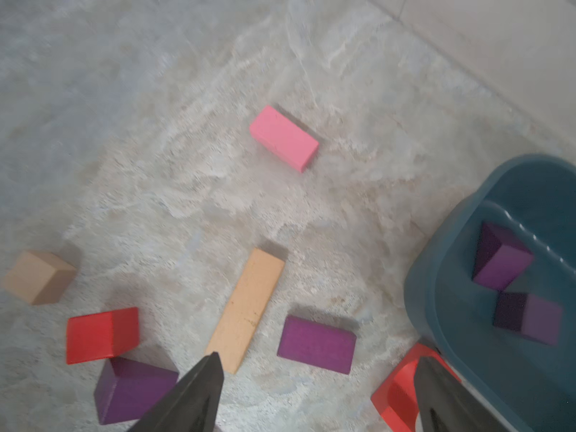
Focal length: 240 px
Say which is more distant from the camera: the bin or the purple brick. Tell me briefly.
My answer is the purple brick.
